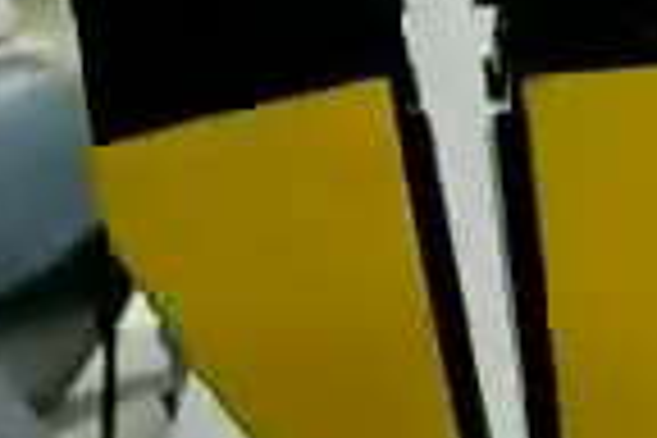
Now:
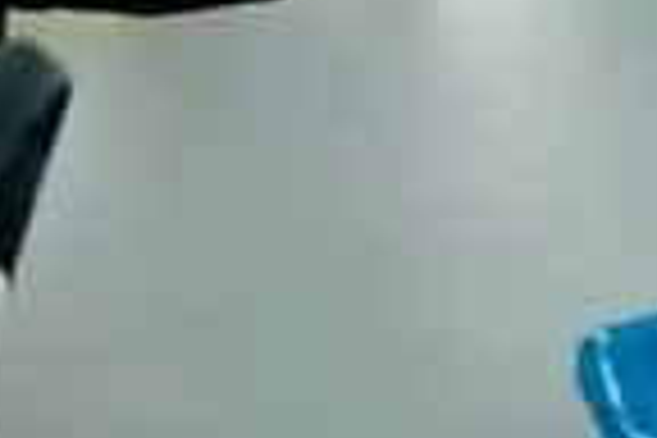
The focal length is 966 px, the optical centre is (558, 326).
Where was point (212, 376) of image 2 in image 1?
out of view
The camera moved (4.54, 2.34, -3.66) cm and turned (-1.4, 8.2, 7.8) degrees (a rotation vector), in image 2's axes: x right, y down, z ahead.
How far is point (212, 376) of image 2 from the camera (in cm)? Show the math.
In image 1: out of view, so can't triangulate
Estimated depth ≈ 27.2 cm
